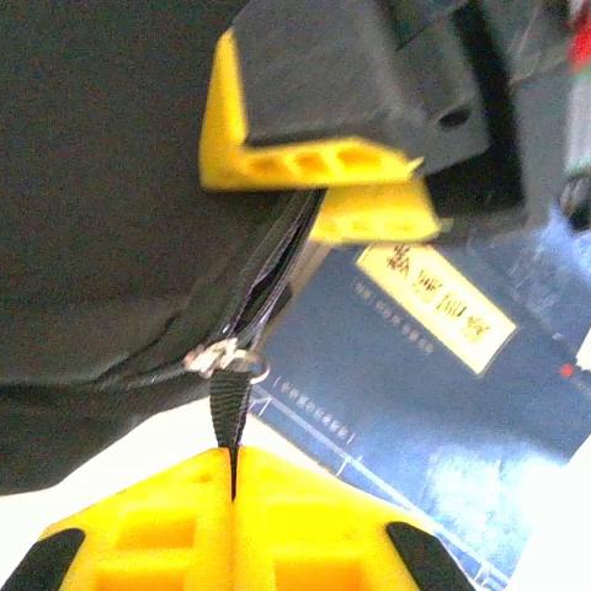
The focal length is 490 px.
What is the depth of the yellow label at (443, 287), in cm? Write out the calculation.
Physical span ≈ 3.3 cm
Opposite edges: (416, 319), (459, 271)
Apparent span = √((459 − 416)² + (319 − 271)²) = 64 px
Depth = focal length × physical span / apparent span = 490 × 3.3 / 64 = 25.3 cm
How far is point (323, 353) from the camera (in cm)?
22.8
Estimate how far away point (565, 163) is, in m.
0.099
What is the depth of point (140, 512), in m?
0.070
